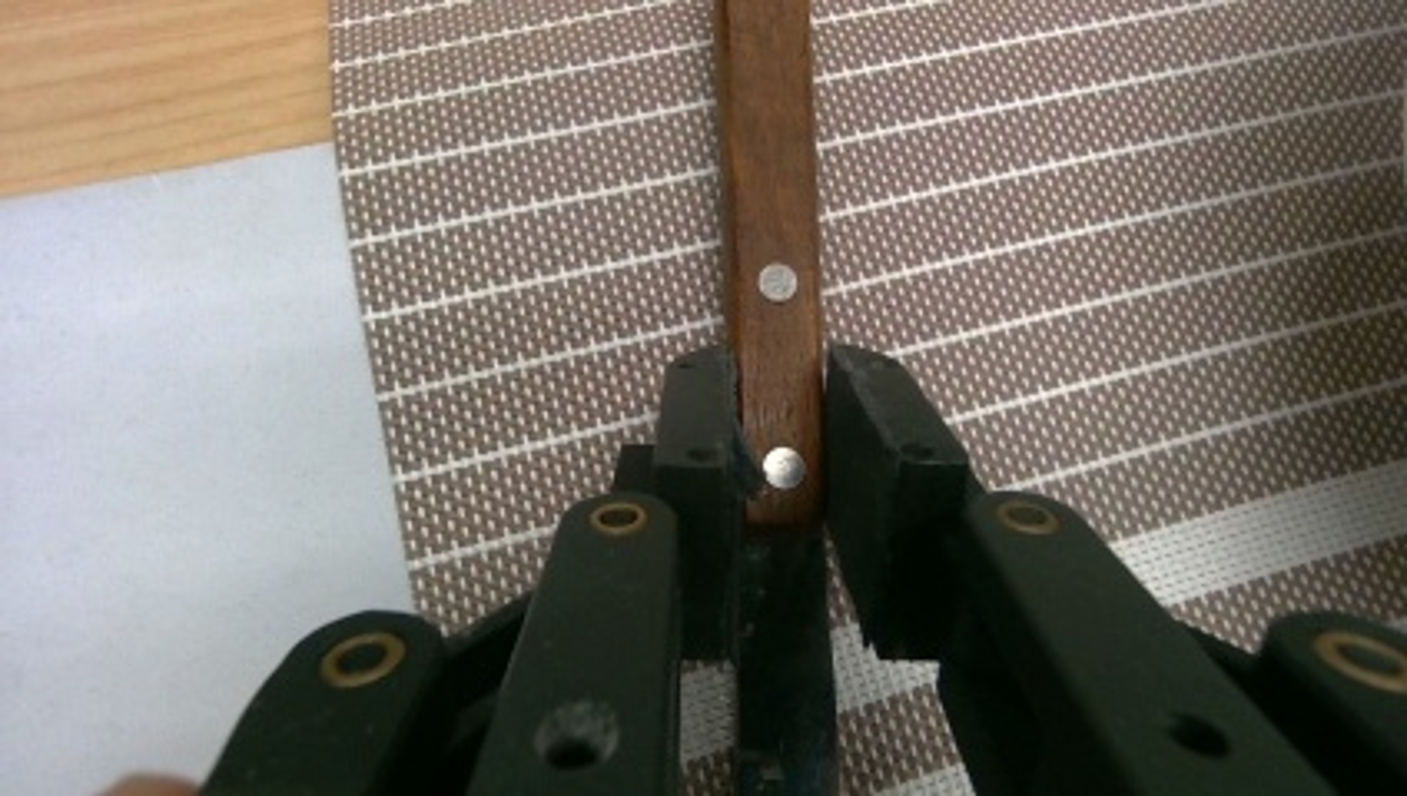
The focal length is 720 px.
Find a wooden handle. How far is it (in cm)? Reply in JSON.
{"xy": [774, 346], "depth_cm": 9.8}
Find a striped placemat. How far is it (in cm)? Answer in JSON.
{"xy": [1116, 200], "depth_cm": 12.6}
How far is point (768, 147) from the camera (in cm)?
10.2
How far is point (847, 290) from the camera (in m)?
0.120
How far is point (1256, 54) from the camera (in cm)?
13.4
